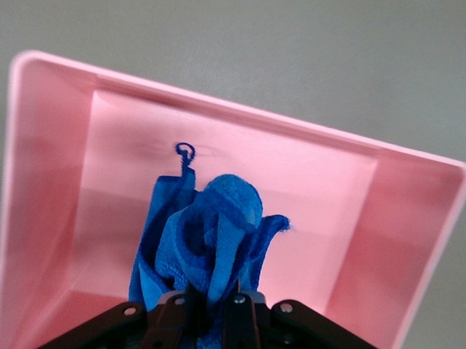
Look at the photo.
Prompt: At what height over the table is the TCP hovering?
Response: Around 13.3 cm

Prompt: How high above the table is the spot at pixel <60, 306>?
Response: Around 2.0 cm

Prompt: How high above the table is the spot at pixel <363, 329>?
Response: Around 6.2 cm

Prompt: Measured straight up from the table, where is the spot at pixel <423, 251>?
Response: Around 8.8 cm

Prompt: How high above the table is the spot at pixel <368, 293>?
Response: Around 5.2 cm

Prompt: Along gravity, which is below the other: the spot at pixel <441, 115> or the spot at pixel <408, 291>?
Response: The spot at pixel <441, 115>

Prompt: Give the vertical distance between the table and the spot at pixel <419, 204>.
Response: Around 6.8 cm

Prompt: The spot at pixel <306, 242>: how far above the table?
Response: Around 0.0 cm

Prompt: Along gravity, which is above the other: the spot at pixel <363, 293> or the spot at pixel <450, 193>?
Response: The spot at pixel <450, 193>

